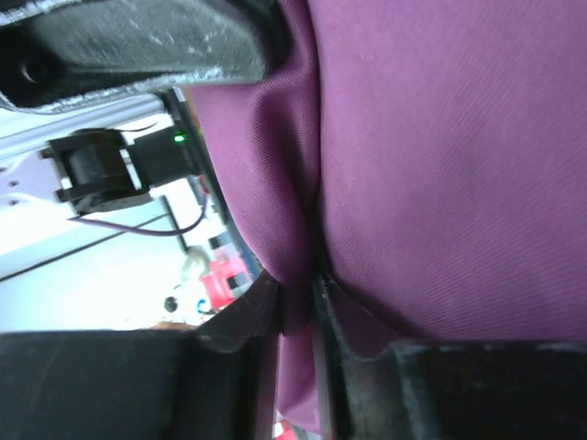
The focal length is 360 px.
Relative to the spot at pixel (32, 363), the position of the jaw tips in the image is higher.
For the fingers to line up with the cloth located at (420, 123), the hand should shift 0.022 metres right.
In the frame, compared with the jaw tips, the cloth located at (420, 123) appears higher.
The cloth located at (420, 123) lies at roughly 0.061 metres from the camera.
